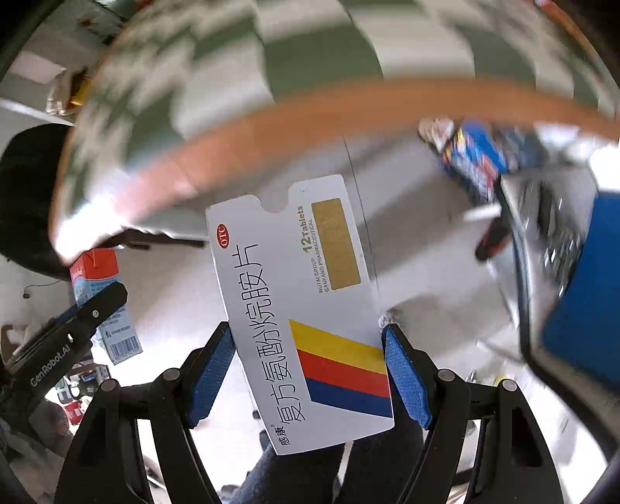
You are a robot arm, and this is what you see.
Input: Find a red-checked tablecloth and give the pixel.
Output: red-checked tablecloth not found
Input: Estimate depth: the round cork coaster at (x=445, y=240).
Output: not in the image
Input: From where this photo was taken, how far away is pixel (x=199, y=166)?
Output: roughly 156 millimetres
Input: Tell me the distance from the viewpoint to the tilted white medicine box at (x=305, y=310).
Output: roughly 112 millimetres
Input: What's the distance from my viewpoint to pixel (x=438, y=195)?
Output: roughly 749 millimetres
